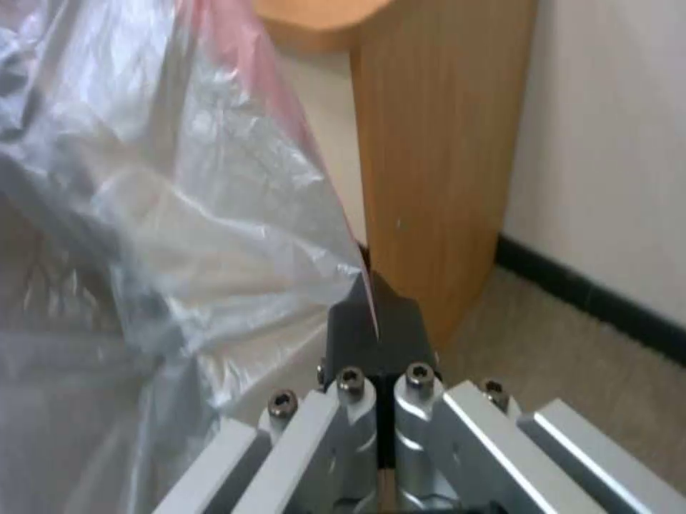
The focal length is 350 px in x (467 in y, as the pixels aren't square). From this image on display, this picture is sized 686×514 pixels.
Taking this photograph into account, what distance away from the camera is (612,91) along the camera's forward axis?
1.425ft

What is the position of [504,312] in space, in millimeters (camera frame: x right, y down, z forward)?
(286, 71, 613)

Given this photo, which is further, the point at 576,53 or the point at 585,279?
the point at 585,279

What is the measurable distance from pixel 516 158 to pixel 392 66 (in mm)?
375

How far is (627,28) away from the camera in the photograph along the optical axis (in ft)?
1.305

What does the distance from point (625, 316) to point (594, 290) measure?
51mm

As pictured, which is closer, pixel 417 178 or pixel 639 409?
pixel 417 178

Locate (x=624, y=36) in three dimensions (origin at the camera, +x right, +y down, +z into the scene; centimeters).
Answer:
(33.0, -19.6, 40.2)

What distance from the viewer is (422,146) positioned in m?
0.364

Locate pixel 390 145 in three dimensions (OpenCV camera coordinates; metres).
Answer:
(0.043, -0.077, 0.318)

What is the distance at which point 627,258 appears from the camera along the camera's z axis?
519 millimetres

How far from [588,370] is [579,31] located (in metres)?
0.372

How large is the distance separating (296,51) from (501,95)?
34.1cm

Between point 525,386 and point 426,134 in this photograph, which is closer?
point 426,134

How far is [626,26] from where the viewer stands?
39.8 cm

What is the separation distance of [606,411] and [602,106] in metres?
0.325

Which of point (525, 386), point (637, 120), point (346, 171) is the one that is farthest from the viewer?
point (525, 386)

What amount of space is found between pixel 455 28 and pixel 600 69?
0.768 ft

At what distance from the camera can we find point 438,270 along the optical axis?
1.657 feet

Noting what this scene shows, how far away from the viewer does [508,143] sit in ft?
1.852

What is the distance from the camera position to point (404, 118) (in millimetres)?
321

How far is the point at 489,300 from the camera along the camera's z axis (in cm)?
63.1

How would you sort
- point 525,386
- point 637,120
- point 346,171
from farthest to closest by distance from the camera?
point 525,386 > point 637,120 > point 346,171
